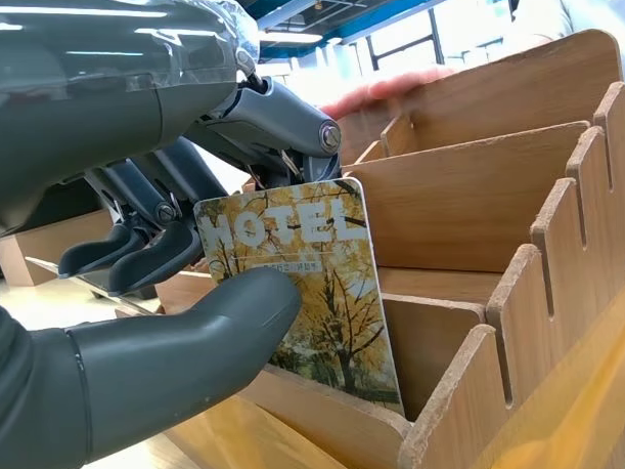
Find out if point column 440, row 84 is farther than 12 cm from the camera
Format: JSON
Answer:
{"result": true}
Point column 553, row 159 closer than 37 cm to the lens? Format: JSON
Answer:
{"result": true}
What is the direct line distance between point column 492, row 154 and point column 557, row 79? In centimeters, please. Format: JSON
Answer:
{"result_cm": 5.5}
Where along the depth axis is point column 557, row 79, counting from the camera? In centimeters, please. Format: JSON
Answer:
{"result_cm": 21.1}
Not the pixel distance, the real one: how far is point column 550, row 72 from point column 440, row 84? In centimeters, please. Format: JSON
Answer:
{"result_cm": 5.5}
